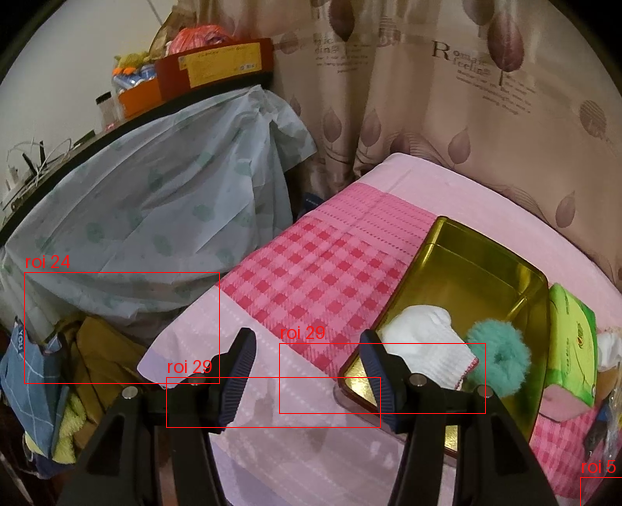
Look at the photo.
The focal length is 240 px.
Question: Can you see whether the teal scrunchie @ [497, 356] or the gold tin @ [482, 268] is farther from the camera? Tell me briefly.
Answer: Farther: the gold tin

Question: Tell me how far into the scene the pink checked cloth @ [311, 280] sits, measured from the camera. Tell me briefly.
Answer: I'd estimate 26.1 centimeters.

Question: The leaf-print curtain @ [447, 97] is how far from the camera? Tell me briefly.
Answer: Its depth is about 33.9 centimeters.

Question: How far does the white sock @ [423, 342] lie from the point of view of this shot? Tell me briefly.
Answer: Estimated at 16.8 centimeters.

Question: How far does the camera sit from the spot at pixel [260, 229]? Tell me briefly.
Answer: Around 76.5 centimeters.

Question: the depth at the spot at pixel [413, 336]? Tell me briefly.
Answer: Depth: 17.6 centimeters.

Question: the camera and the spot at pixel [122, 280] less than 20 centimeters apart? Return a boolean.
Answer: false

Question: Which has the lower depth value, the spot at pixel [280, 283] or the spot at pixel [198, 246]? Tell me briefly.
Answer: It looks like the spot at pixel [280, 283] is nearer.

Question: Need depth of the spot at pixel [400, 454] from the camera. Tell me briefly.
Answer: Maybe 13.7 centimeters.

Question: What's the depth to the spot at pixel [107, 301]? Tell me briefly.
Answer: The depth is 47.6 centimeters.

